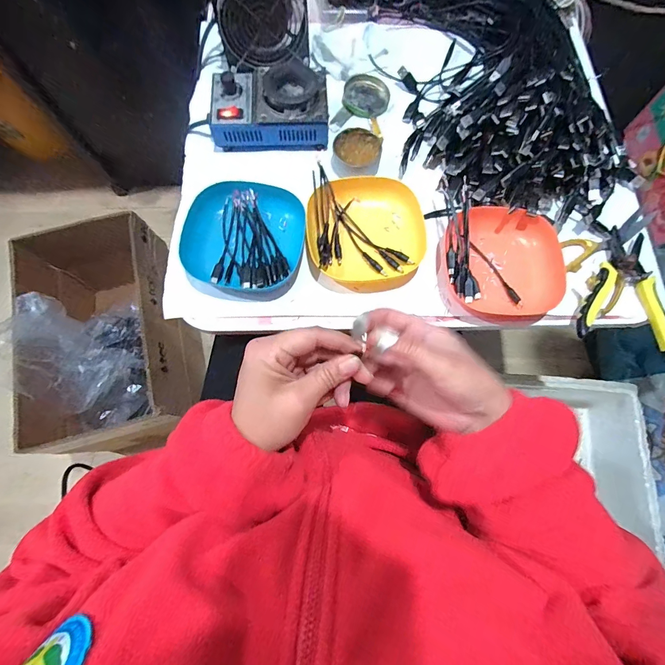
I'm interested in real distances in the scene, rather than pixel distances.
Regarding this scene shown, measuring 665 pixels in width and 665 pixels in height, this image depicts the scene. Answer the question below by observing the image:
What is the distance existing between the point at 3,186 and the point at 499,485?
1436 mm

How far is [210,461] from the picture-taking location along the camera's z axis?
0.239m

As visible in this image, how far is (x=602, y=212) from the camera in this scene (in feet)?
1.514

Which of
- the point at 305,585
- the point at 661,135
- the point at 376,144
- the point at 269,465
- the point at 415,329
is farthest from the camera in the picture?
the point at 661,135

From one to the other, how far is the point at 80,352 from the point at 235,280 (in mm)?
497

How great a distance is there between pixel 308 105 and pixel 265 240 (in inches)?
7.30

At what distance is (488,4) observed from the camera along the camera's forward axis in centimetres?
54.8

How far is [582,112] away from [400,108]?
22.8 centimetres

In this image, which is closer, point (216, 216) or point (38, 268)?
point (216, 216)

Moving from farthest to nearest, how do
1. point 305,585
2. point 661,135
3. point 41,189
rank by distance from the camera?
1. point 41,189
2. point 661,135
3. point 305,585

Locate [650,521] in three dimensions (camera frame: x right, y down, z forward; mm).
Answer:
(619, 368, 657)

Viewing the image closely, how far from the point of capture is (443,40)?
557 mm

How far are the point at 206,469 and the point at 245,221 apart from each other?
0.314 meters

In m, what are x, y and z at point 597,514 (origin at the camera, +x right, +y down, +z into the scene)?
(0.218, 0.150, 0.279)

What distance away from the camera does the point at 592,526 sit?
0.274m

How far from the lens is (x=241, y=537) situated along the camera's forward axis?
8.89 inches

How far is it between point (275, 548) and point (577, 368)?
958mm

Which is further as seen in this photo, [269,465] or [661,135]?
[661,135]

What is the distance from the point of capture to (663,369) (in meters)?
0.686

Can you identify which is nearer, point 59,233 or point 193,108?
point 193,108

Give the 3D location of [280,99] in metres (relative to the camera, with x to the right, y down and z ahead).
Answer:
(-0.065, -0.294, 0.463)

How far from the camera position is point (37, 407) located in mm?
642

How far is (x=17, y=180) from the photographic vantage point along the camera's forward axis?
1060 mm
